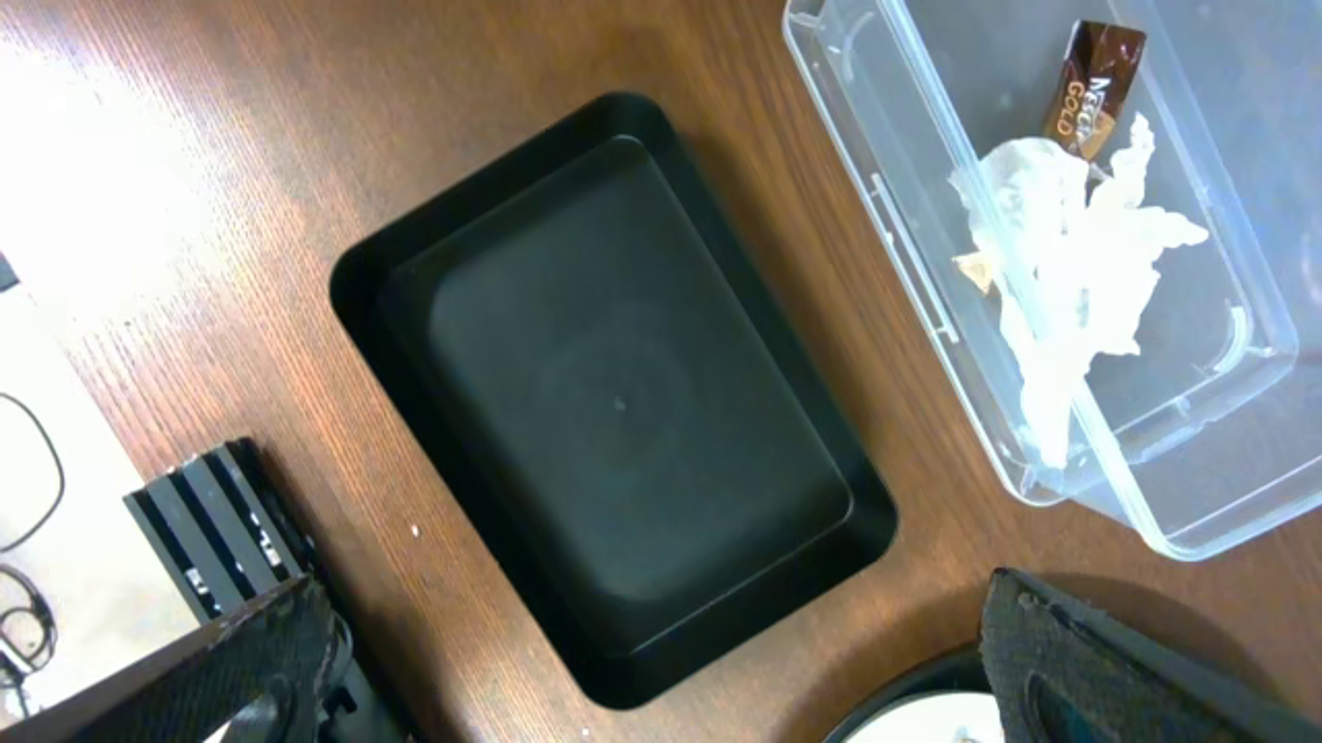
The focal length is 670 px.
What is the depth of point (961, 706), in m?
0.38
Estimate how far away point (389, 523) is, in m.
0.37
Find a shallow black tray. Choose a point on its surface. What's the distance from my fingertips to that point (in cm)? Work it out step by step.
Where the fingertips would meet: pixel (657, 611), depth: about 9.5 cm
Shallow black tray: pixel (558, 310), depth: about 36.4 cm
Forward = object depth - fingertip depth = 36.4 - 9.5 = 26.9 cm
Right of the fingertips: about -5.6 cm
Down from the fingertips: about -6.8 cm
Distance = sqrt(forward^2 + right^2 + down^2) = sqrt(26.9^2 + (-5.6)^2 + (-6.8)^2) = 28.3 cm
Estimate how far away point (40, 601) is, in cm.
101.3
